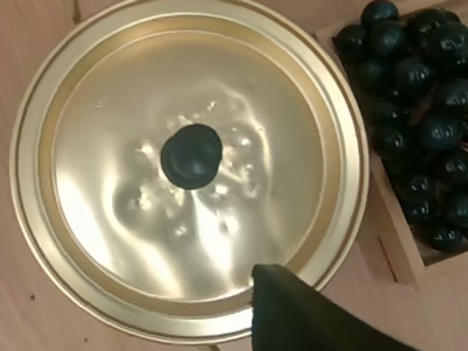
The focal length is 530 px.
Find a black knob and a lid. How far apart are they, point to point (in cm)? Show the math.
Black knob: pixel (193, 155), depth: about 22.9 cm
Lid: pixel (126, 191), depth: about 25.5 cm
Gap across the image: about 3.5 cm
Depth gap = 25.5 - 22.9 = 2.6 cm
Total distance = sqrt(gap across the image^2 + depth gap^2) = sqrt(3.5^2 + 2.6^2) = 4.4 cm
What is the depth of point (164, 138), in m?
0.254
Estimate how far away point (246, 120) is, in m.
0.260
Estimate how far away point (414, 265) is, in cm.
30.4
